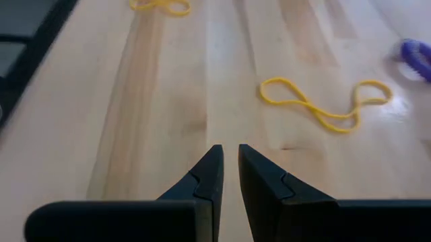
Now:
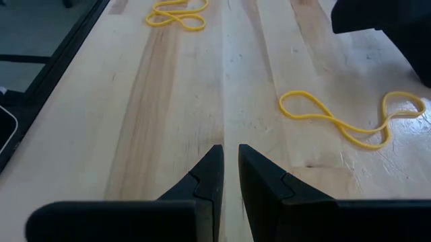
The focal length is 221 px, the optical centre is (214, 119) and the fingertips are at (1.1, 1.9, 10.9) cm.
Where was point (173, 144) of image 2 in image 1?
[158, 129]
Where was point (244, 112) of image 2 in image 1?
[226, 97]
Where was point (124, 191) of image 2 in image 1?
[109, 179]
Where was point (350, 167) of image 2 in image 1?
[323, 149]
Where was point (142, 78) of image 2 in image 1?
[127, 63]
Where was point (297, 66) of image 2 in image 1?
[279, 54]
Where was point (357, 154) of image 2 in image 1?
[330, 137]
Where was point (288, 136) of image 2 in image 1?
[267, 121]
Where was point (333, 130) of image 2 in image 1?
[308, 115]
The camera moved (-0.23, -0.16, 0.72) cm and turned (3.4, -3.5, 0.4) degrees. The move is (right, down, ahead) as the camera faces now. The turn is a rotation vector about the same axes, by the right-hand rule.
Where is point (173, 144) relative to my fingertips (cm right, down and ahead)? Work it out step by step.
Match in image 1: (158, 129)
Lens distortion: small
With the camera's turn undone = (158, 129) rotated by (-3.4, 3.5, -0.4) degrees = (172, 142)
Parallax in y = 142 - 144 = -2 px, too small to triangulate
Depth by eye ≈ 15.5 cm
Right of the camera = (x - centre x) * depth / focal length = (173 - 214) * 15.5 / 221 = -2.9 cm
Down from the camera = (y - centre y) * depth / focal length = (144 - 119) * 15.5 / 221 = 1.8 cm
Offset = (right, down, depth) - fingertips = (-2.9, 1.8, 15.5) - (1.1, 1.9, 10.9) = (-4.0, -0.1, 4.6) cm
Between the fingers? no
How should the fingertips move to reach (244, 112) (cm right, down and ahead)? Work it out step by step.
Match in image 1: (226, 97)
Lens distortion: small
With the camera's turn undone = (226, 97) rotated by (-3.4, 3.5, -0.4) degrees = (239, 110)
Parallax in x = 239 - 244 = -5 px, too small to triangulate
Depth by eye ≈ 17.5 cm
Right of the camera = (x - centre x) * depth / focal length = (244 - 214) * 17.5 / 221 = 2.4 cm
Down from the camera = (y - centre y) * depth / focal length = (112 - 119) * 17.5 / 221 = -0.6 cm
Offset = (right, down, depth) - fingertips = (2.4, -0.6, 17.5) - (1.1, 1.9, 10.9) = (1.3, -2.5, 6.6) cm
Between the fingers? no
